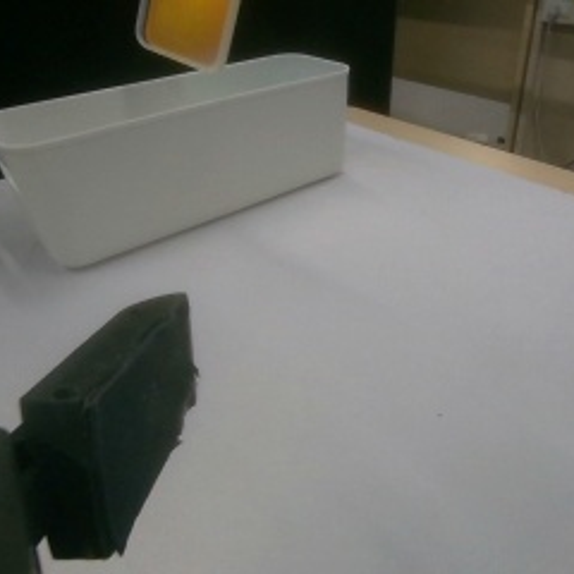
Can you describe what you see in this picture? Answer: A long white bin sits on a white-covered table, with an orange object with a pale border above it and a dark gripper finger in the foreground.
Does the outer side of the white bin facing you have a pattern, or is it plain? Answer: It is plain, with no visible pattern.
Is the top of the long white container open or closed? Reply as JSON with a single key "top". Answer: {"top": "open"}
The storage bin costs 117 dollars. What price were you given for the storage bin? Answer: 117 dollars
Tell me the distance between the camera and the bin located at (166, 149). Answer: 366 mm
